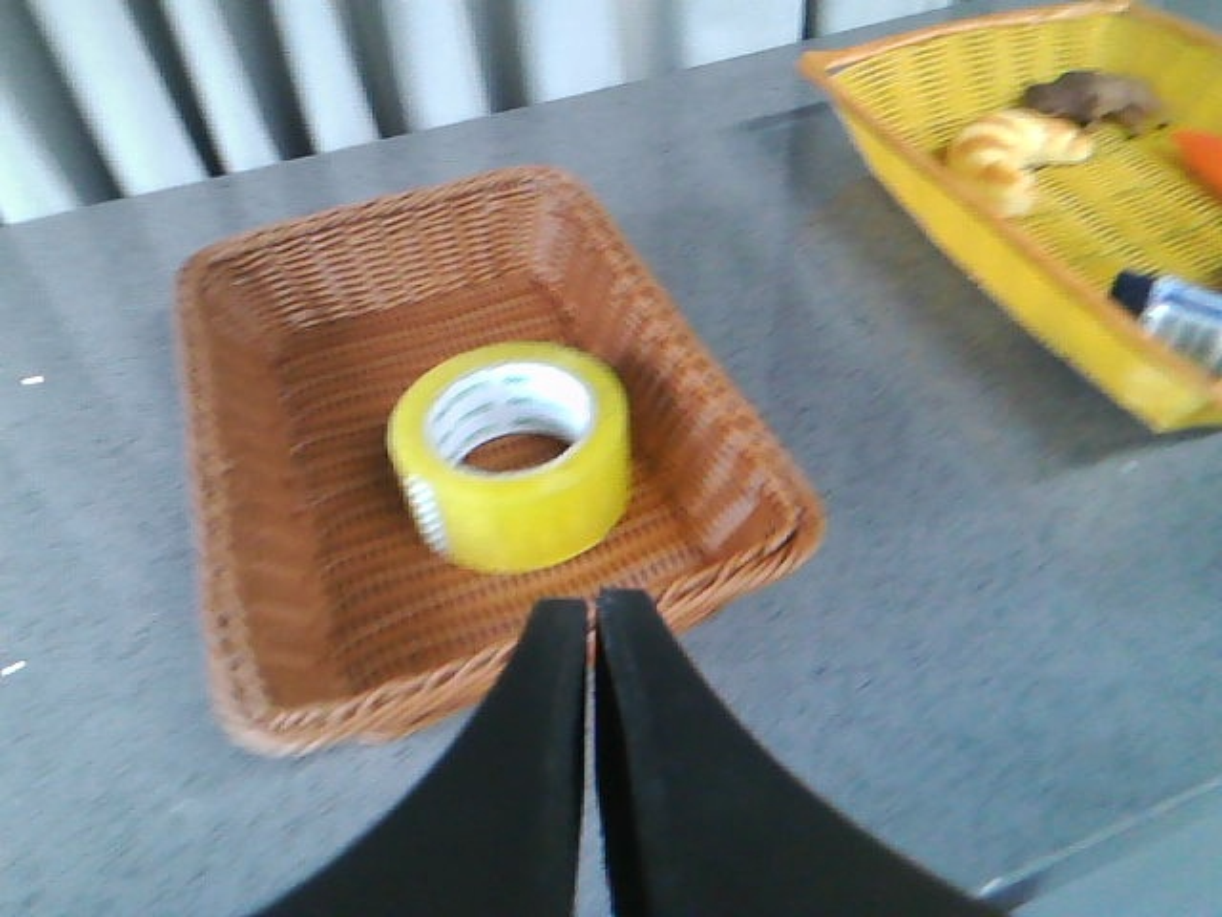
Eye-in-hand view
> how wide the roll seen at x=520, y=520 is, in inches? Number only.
4.3
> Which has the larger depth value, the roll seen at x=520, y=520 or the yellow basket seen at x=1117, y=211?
yellow basket
